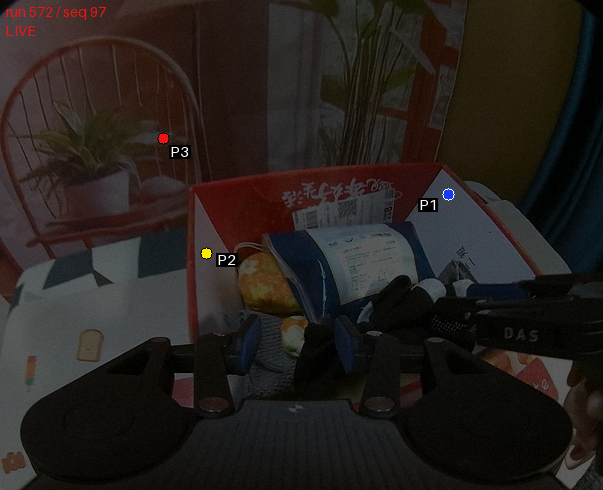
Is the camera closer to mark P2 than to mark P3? Yes.
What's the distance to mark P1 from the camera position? Its depth is about 30.8cm.
